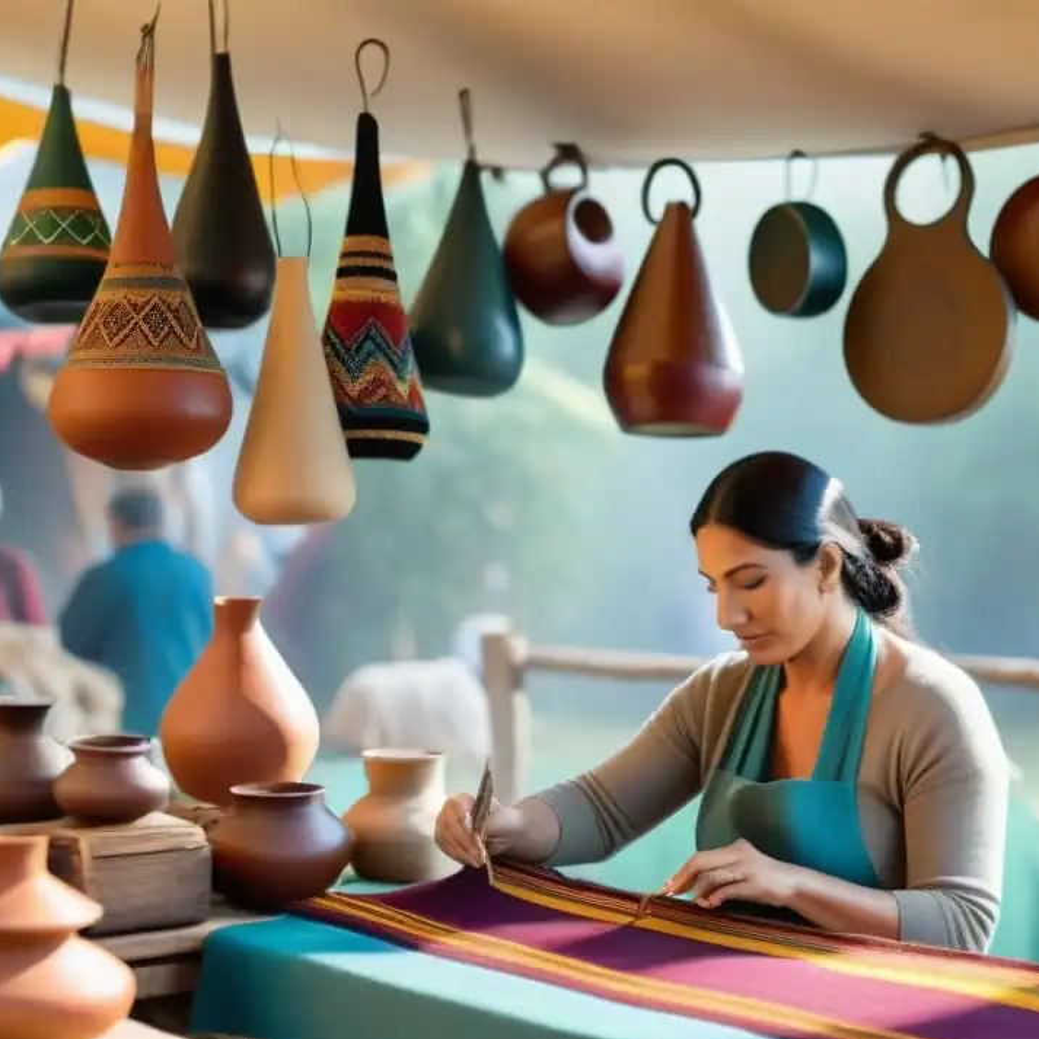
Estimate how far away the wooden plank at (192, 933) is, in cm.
216.8
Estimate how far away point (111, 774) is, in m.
2.285
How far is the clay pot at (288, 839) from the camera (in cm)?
232.6
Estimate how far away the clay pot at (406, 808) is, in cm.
257.6
